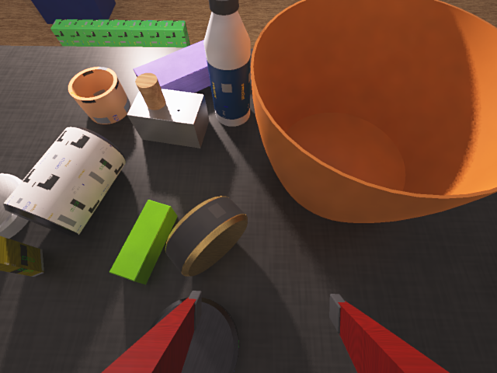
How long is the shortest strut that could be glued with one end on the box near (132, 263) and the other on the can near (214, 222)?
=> 2.3 centimetres
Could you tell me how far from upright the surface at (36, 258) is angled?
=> 0°
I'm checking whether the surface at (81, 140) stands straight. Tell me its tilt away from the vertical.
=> 74°
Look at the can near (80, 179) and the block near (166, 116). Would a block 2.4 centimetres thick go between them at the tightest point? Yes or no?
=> yes
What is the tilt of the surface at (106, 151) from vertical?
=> 33°
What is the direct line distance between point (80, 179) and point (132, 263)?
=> 10.6 centimetres
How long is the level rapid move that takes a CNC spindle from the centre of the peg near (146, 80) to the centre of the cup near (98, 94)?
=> 10.3 centimetres
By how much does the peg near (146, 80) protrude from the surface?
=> 3.6 centimetres
